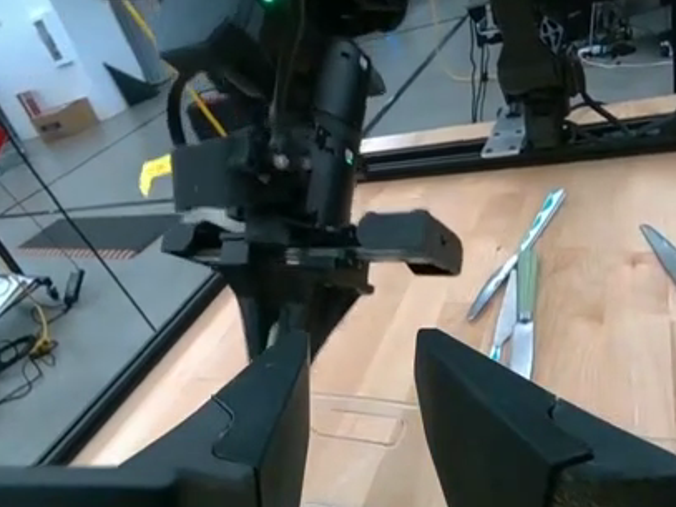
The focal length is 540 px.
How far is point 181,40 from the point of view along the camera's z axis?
0.257m

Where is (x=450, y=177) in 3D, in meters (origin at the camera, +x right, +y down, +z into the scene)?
(0.160, -0.109, 0.783)

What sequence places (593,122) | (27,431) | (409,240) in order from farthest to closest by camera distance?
(27,431)
(593,122)
(409,240)

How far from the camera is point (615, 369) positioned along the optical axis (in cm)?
41.6

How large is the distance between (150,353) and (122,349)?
198.2 centimetres

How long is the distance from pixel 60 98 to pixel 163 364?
667.4 centimetres

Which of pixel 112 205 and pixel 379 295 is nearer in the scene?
pixel 379 295

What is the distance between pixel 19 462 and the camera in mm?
1962

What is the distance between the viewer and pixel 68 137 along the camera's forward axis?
6.361 m

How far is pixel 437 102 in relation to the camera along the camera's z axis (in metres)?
3.736

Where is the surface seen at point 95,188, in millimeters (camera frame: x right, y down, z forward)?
(-2200, -587, 4770)

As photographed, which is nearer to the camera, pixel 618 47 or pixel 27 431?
pixel 27 431

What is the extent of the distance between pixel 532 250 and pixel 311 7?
1.219 ft

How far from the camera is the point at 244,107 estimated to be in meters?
0.289

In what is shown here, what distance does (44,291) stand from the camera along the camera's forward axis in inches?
124.60

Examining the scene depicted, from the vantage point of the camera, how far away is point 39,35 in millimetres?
5926

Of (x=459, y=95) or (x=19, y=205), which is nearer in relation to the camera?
(x=459, y=95)

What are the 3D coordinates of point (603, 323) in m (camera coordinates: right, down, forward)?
(0.222, 0.059, 0.460)

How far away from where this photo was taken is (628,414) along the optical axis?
38.1cm

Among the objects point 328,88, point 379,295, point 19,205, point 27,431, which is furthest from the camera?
point 19,205

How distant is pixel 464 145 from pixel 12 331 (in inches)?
113.14

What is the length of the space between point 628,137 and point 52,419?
2269mm

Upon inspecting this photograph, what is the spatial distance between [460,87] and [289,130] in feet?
12.625
